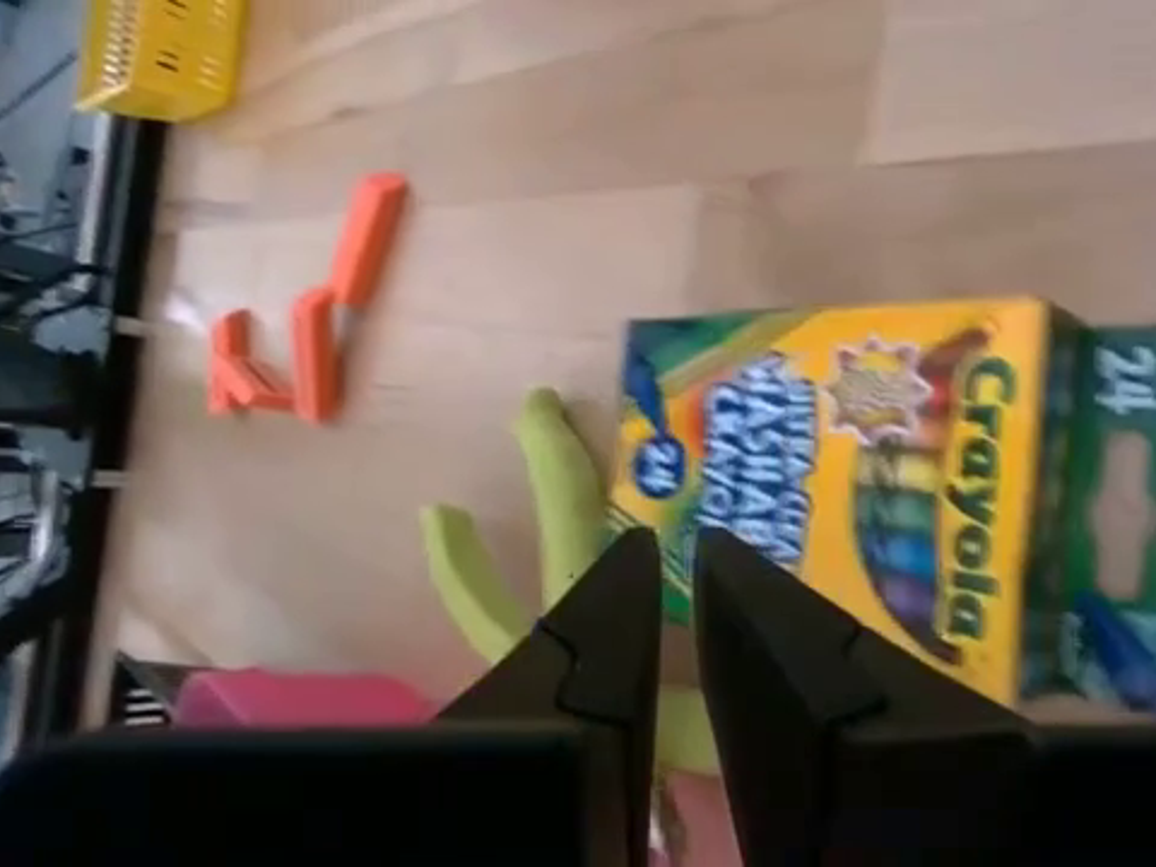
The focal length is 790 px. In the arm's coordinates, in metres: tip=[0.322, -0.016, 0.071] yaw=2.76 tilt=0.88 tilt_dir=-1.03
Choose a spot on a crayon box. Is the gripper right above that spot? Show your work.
Crayon box: pixel (865, 492)
Spot straight below the gripper: (878, 552)
Error right in the image ≈ -0.003 m
Error up in the image ≈ 0.012 m
Image right, in the arm's axes = (cos(yaw), sin(yaw)) = (cos(2.76), sin(2.76)) = (-0.928, 0.372)
Image up, in the arm's axes = (-sin(yaw), cos(yaw)) = (-0.372, -0.928)
Move = error right · image right + error up · image up = -0.003 · (-0.928, 0.372) + 0.012 · (-0.372, -0.928) = (-0.002, -0.012) m
Target = tip + move = (0.322, -0.016) + (-0.002, -0.012) = (0.320, -0.028) m
Length of the move = √((-0.002)² + (-0.012)²) = 0.012 m
Lined up (within 0.02 m)? 0.012 < 0.02, so yes
